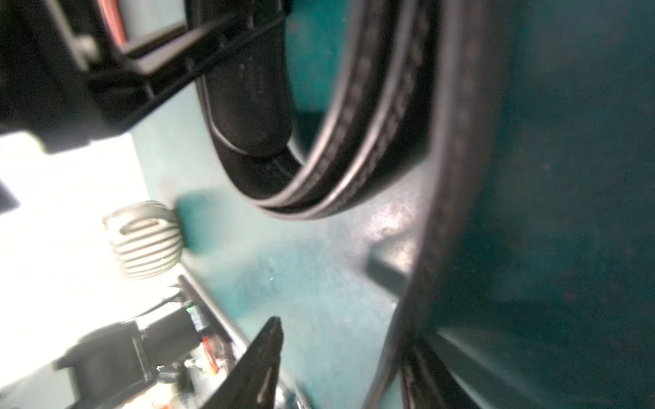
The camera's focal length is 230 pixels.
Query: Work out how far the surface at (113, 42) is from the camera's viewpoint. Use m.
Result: Maybe 0.063 m.
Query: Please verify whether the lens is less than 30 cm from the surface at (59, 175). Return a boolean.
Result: false
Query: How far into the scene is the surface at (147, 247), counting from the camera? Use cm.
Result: About 30.7 cm.
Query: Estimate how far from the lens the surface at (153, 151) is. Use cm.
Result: Approximately 36.0 cm.
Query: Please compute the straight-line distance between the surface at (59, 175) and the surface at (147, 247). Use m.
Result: Roughly 0.346 m in a straight line.
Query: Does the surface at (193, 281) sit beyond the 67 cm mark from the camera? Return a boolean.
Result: false
